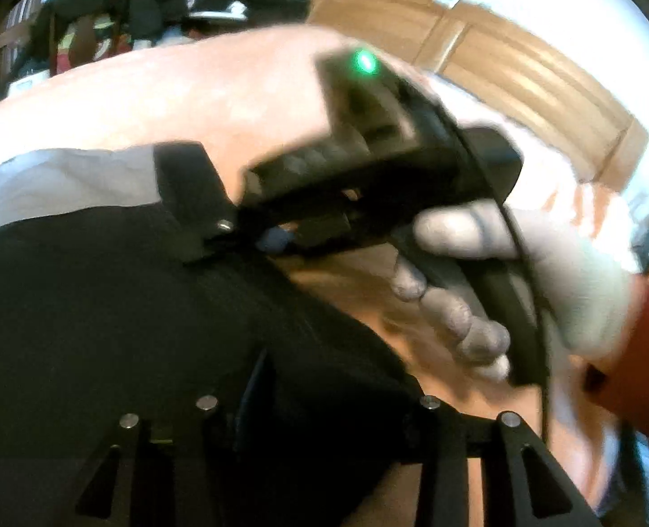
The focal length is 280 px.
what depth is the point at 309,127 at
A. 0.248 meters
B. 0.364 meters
B
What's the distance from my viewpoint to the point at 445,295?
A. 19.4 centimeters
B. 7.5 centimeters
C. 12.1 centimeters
C
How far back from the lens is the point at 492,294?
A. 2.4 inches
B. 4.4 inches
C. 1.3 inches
B
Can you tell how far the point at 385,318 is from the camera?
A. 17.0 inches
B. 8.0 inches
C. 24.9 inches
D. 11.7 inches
B
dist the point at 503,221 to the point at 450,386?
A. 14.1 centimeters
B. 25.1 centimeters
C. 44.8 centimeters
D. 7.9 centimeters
A
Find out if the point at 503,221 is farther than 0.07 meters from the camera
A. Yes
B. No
A
